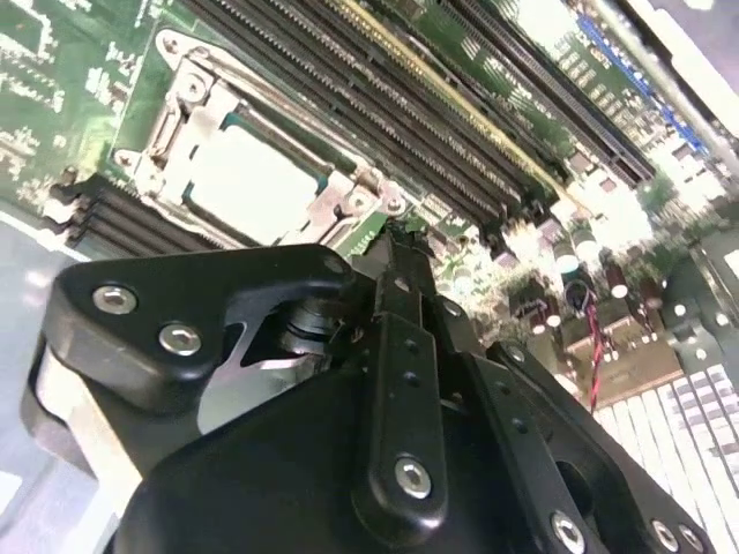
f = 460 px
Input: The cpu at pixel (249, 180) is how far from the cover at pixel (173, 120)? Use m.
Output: ~0.033 meters
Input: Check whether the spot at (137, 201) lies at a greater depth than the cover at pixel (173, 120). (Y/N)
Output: Y
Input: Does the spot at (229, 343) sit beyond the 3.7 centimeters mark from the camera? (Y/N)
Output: Y
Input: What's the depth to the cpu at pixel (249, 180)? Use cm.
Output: I'd say 17.2 centimeters.
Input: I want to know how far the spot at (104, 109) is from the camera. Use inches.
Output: It's about 6.6 inches away.
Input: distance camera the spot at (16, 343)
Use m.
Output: 0.183 meters.
